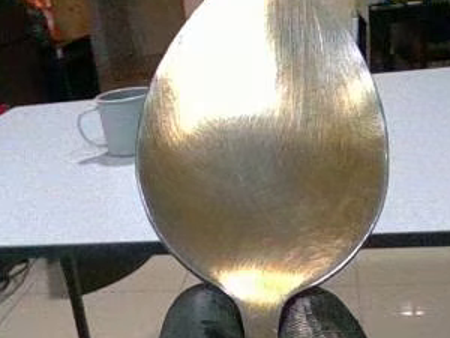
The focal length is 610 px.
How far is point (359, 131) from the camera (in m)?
0.108
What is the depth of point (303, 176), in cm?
10.7
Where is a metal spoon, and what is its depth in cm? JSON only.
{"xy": [261, 143], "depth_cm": 11.1}
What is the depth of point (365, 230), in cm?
10.8
